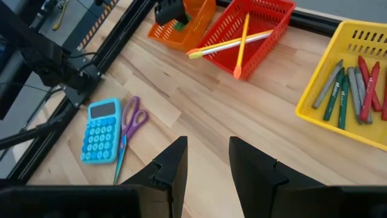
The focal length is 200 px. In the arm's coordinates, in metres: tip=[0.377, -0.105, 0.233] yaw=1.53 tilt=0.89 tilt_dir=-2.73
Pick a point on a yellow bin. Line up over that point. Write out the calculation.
Yellow bin: pixel (363, 42)
Where the gripper would land: (272, 176)
Error right in the picture ≈ 0.154 m
Error up in the picture ≈ 0.173 m
Picture right, in the arm's axes = (cos(yaw), sin(yaw)) = (cos(1.53), sin(1.53)) = (0.041, 0.999)
Picture up, in the arm's axes = (-sin(yaw), cos(yaw)) = (-0.999, 0.041)
Move = error right · picture right + error up · picture up = 0.154 · (0.041, 0.999) + 0.173 · (-0.999, 0.041) = (-0.167, 0.161) m
Target = tip + move = (0.377, -0.105) + (-0.167, 0.161) = (0.210, 0.056) m
Length of the move = √((-0.167)² + 0.161²) = 0.232 m
Lined up before moving (within 0.02 m)? 0.232 ≥ 0.02, so no
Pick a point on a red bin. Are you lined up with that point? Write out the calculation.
Red bin: pixel (254, 25)
Where the gripper would land: (272, 176)
Error right in the picture ≈ 0.012 m, after correcting for the viewing angle (in raw pixels, the point is left of the landing spot)
Error up in the picture ≈ 0.288 m
Picture right, in the arm's axes = (cos(yaw), sin(yaw)) = (cos(1.53), sin(1.53)) = (0.041, 0.999)
Picture up, in the arm's axes = (-sin(yaw), cos(yaw)) = (-0.999, 0.041)
Move = error right · picture right + error up · picture up = 0.012 · (0.041, 0.999) + 0.288 · (-0.999, 0.041) = (-0.287, 0.024) m
Target = tip + move = (0.377, -0.105) + (-0.287, 0.024) = (0.090, -0.081) m
Length of the move = √((-0.287)² + 0.024²) = 0.288 m
Lined up (within 0.02 m)? 0.288 ≥ 0.02, so no
